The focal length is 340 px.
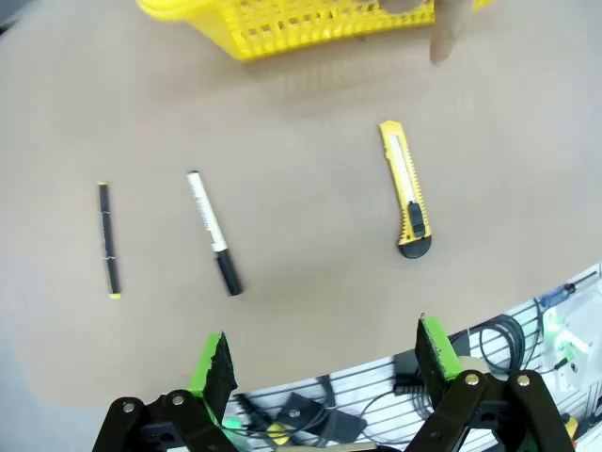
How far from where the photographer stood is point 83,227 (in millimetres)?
349

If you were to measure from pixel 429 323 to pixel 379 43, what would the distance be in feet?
1.052

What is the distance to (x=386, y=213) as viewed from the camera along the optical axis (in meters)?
0.349

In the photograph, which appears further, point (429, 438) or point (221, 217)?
point (221, 217)

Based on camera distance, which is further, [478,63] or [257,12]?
[478,63]

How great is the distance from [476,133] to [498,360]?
1.403 ft

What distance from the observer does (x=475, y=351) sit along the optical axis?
0.516 metres

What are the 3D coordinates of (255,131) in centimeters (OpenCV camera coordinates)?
(-4.6, -10.1, 34.1)

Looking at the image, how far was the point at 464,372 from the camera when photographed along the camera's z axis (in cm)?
9.5

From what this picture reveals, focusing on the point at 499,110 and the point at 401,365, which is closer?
the point at 499,110

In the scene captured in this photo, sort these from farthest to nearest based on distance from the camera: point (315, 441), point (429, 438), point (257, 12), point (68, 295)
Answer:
1. point (315, 441)
2. point (68, 295)
3. point (257, 12)
4. point (429, 438)

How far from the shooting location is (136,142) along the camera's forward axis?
13.41 inches

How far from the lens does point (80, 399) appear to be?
0.371 metres

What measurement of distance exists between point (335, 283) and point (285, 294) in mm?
54

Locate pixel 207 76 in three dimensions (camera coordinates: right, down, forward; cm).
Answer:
(-10.0, -16.5, 33.5)

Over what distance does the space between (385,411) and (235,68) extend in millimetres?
576

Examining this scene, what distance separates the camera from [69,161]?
0.341 metres

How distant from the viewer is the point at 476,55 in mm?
332

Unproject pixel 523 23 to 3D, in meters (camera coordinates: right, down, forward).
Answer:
(0.301, -0.278, 0.325)

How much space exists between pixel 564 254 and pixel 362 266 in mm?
287

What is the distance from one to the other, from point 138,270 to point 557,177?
52.5cm

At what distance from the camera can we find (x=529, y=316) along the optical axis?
0.516 meters

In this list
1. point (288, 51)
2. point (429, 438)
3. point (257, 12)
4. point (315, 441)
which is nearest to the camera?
point (429, 438)
